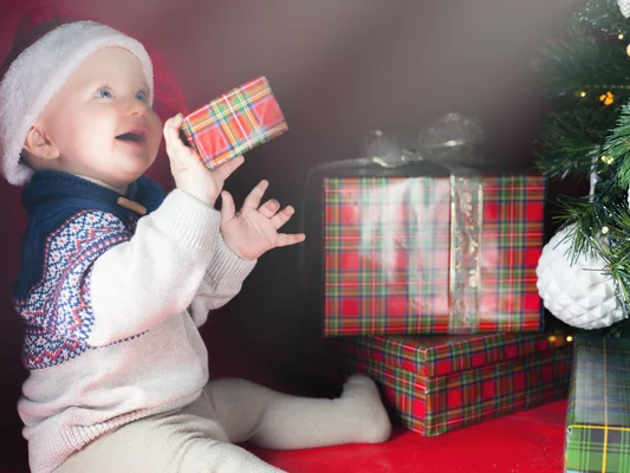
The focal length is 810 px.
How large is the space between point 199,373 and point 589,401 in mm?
517

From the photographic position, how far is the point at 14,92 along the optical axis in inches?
42.9

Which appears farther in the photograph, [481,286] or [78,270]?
[481,286]

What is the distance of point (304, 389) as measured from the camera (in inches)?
59.8

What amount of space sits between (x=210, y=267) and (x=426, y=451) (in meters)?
0.44

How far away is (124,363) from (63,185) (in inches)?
9.9

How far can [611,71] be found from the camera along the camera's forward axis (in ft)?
4.11

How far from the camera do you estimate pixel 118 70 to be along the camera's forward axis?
1.12m

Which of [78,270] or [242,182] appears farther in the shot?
[242,182]

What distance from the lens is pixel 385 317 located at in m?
1.35

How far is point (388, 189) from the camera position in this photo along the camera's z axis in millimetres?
1326

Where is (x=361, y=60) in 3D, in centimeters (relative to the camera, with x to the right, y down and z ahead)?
(9, -35, 163)

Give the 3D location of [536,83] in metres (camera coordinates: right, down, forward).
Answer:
(0.42, -0.29, 1.54)

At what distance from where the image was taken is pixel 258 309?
165cm

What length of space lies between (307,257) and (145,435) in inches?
23.5

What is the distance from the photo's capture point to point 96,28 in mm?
1117

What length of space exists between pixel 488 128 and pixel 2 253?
1007mm

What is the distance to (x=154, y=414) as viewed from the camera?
3.54 ft

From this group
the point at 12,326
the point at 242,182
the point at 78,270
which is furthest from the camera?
the point at 242,182

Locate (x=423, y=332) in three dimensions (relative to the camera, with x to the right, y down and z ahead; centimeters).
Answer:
(18, 16, 137)

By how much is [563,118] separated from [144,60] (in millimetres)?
718

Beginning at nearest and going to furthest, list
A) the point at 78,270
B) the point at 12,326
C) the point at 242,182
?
the point at 78,270, the point at 12,326, the point at 242,182

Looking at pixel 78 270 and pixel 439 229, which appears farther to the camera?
pixel 439 229
